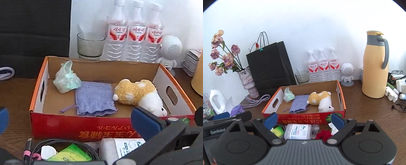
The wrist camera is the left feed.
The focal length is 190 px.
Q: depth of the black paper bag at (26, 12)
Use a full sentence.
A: From the viewpoint of this photo, the black paper bag at (26, 12) is 431 millimeters away.
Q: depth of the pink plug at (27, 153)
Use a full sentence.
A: From the viewpoint of this photo, the pink plug at (27, 153) is 284 millimeters away.
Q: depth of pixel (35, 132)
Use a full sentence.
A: From the viewpoint of this photo, pixel (35, 132) is 329 millimeters away.
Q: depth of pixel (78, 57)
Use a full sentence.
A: From the viewpoint of this photo, pixel (78, 57) is 633 millimeters away.
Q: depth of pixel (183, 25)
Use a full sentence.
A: From the viewpoint of this photo, pixel (183, 25) is 632 millimeters away.
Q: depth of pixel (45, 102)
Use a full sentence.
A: From the viewpoint of this photo, pixel (45, 102) is 436 millimeters away.
